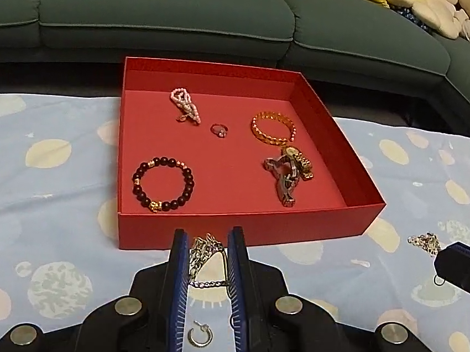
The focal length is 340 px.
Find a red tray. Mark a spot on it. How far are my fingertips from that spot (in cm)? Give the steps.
Where the fingertips would meet: pixel (210, 245), depth ≈ 13.1 cm
Red tray: pixel (235, 192), depth ≈ 33.6 cm
Ahead = object depth − fingertip depth = 33.6 − 13.1 = 20.5 cm
Right of the fingertips ≈ 2.4 cm
Down from the fingertips ≈ 0.1 cm
Straight-line distance = √(ahead² + right² + down²) = √(20.5² + 2.4² + 0.1²) = 20.6 cm
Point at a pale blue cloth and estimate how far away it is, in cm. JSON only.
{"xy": [8, 219], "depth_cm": 25.9}
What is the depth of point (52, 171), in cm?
31.0
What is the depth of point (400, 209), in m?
0.36
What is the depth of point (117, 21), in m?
0.80
